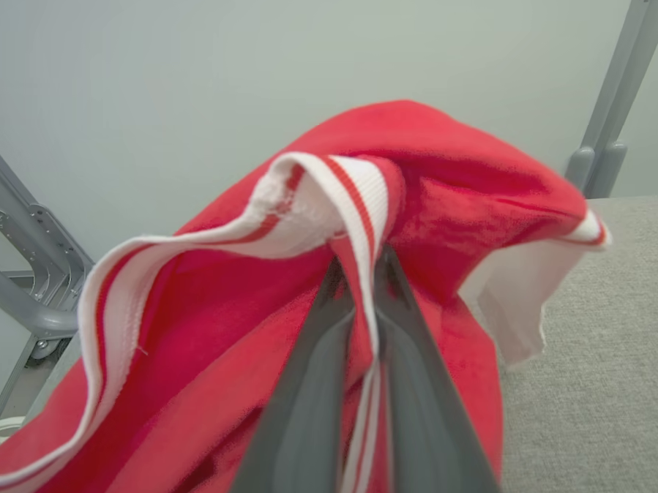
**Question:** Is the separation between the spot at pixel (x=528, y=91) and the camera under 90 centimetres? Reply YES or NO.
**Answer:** YES

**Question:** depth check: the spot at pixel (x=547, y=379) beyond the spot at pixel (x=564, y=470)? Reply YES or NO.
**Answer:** YES

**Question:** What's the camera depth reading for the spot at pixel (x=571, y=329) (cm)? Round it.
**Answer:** 21 centimetres

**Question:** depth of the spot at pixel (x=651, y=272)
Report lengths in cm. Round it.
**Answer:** 23 centimetres

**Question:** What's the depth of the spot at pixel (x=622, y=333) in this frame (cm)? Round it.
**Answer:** 20 centimetres

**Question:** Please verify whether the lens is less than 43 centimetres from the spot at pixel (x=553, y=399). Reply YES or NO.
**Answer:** YES

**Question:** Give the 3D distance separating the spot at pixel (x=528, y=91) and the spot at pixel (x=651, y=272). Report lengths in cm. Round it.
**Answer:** 36 centimetres

